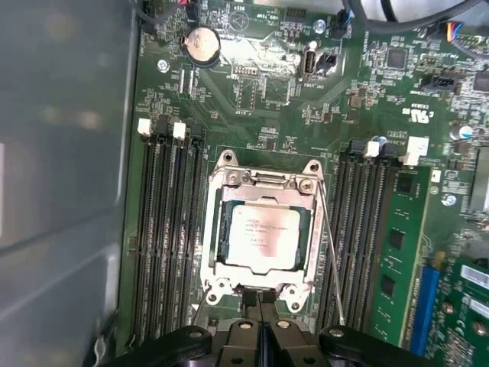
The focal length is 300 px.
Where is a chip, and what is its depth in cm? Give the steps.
Pixel: (396, 56)
Edges: (396, 49), (396, 68)
Size in the image = 68 − 49 = 19 px
True size ≈ 1.2 cm
Depth = focal length × true size ÷ size in the image = 300 × 1.2 ÷ 19 = 18.9 cm
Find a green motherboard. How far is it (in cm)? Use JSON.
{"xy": [379, 118], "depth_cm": 19.4}
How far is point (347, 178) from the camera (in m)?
0.192
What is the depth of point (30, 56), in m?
0.099
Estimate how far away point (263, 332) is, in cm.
11.6
